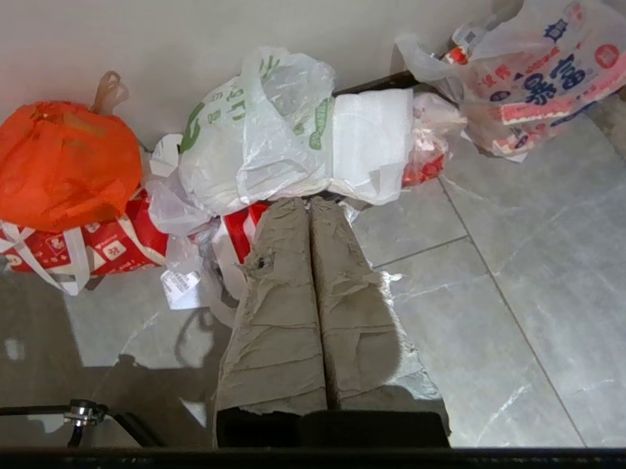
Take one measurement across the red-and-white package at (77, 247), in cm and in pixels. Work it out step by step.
True size: about 24.7 cm
Edges: (7, 261), (161, 232)
Apparent size = sqrt((161 - 7)^2 + (261 - 232)^2) = 157 px
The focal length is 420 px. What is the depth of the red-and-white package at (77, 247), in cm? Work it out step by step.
Distance = focal length * true size / apparent size = 420 * 24.7 / 157 = 66.1 cm
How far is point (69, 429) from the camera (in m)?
0.470
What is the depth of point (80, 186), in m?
0.583
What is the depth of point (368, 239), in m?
0.819
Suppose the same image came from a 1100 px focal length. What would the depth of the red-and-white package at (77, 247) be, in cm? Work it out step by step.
Distance = focal length * true size / apparent size = 1100 * 24.7 / 157 = 173.1 cm
